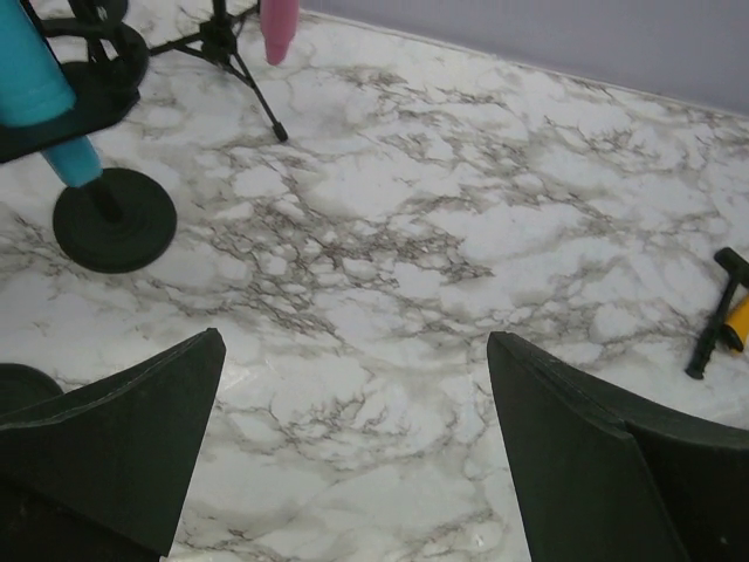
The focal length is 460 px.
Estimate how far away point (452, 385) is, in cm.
50.1
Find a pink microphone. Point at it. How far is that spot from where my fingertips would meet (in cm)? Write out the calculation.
Where the fingertips would meet: at (357, 344), depth ≈ 14.9 cm
Pink microphone: at (284, 20), depth ≈ 38.8 cm
Forward = object depth − fingertip depth = 38.8 − 14.9 = 23.9 cm
Right of the fingertips ≈ -7.3 cm
Down from the fingertips ≈ -24.6 cm
Distance = √(forward² + right² + down²) = √(23.9² + (-7.3)² + (-24.6)²) = 35.1 cm
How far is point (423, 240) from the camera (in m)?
0.541
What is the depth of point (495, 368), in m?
0.142
